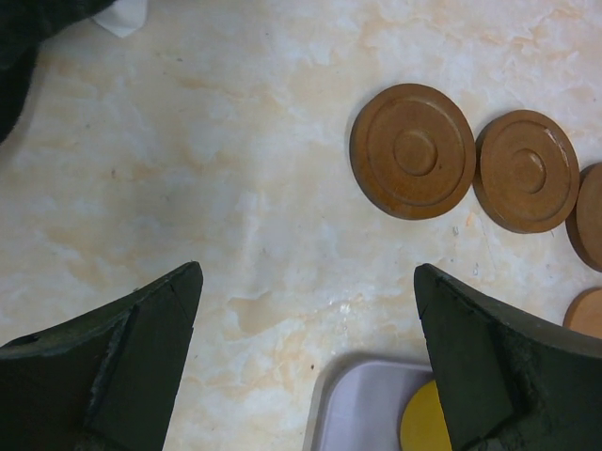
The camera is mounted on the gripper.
Prompt: Give me the range from the camera to point (530, 299).
Response: approx. 324 millimetres

Prompt: Tell me how far into the scene point (170, 41) sits, measured from the camera.
Response: approx. 255 millimetres

Prompt: Say whether point (189, 406) is located less than 500 millimetres from the camera that shot this.
Response: yes

Prompt: Which is nearer to us in this shot, point (447, 387) or point (470, 110)?
Response: point (447, 387)

